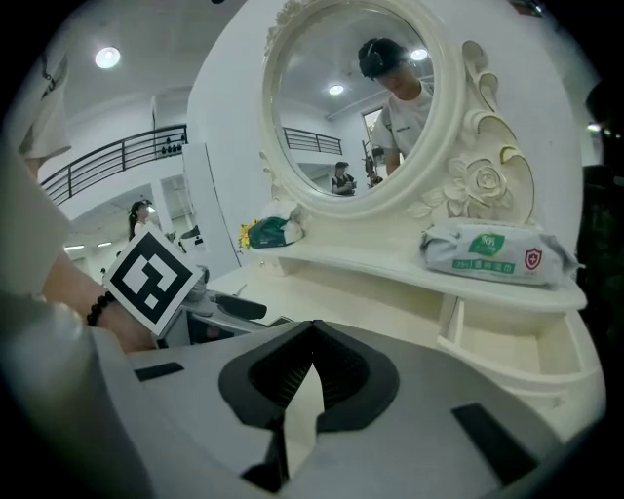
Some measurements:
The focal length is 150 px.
Is point (291, 368) farther from the camera than point (438, 331), or is it the other way around?
Answer:
point (438, 331)
What depth would a depth sensor at the camera report for point (346, 234), in cm? Just the number.
Answer:
34.9
Point (389, 250) to point (282, 305), how far, in cm? Just the number.
Answer:
24.7
Could you estimate how far point (403, 164) is from the camera, in cm? Just the number.
Answer:
19.9
